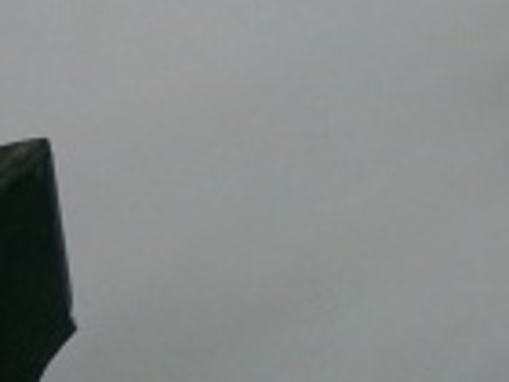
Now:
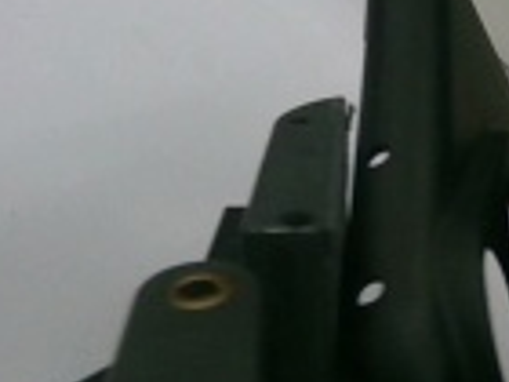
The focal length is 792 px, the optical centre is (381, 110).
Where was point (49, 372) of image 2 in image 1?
[369, 131]
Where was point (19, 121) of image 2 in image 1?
out of view
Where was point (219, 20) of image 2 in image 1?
out of view
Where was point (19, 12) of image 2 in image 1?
out of view
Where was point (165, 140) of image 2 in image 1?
out of view
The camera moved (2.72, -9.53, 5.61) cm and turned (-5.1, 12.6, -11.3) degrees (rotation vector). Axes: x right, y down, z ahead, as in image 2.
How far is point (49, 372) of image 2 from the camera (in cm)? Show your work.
In image 1: (369, 131)
Lens distortion: small
With the camera's turn undone = (369, 131) rotated by (5.1, -12.6, 11.3) degrees = (195, 40)
Disparity in y = 40 − 372 = -332 px
Pixels from centre = 40 − 110 = -70 px
Depth = (focal length × move down − pixels from centre × move ahead) / disparity = (792 × (-9.53) − (-70) × 5.61) / (-332) = (-7547.76 − (-392.7)) / (-332) = -7155.06 / (-332) = 21.6 cm
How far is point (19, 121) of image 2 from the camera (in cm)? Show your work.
In image 1: out of view, so can't triangulate
Depth ≈ 26.2 cm
